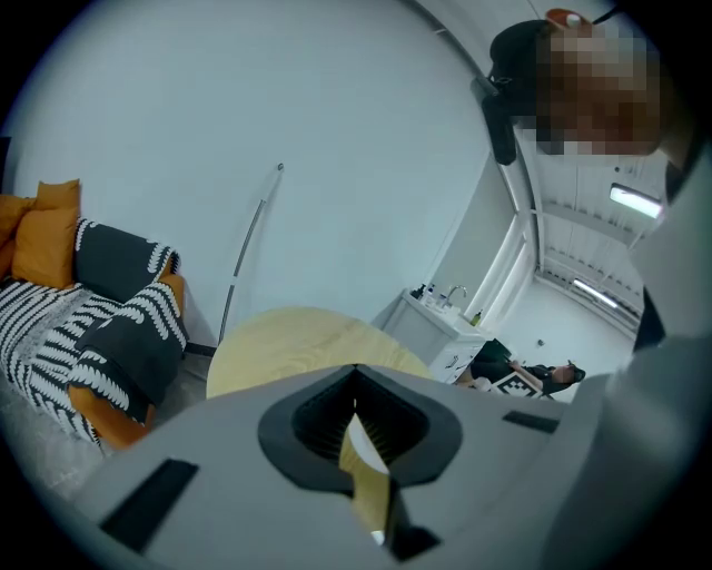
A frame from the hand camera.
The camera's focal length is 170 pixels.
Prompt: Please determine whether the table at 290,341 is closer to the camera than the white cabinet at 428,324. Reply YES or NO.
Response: YES.

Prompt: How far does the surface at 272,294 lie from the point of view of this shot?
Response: 803 mm.

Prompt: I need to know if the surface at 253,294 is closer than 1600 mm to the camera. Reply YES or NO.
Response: YES.

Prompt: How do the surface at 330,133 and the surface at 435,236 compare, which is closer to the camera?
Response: The surface at 330,133.

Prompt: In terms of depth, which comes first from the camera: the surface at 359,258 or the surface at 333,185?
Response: The surface at 333,185.

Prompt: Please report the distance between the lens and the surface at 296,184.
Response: 643 mm.

